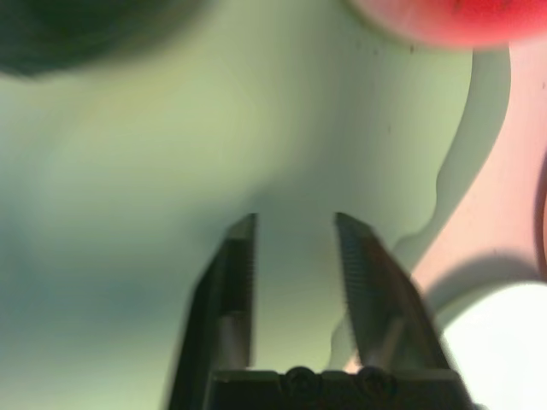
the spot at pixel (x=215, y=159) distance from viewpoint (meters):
0.141
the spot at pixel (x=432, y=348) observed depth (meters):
0.073
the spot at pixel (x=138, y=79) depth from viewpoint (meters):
0.126
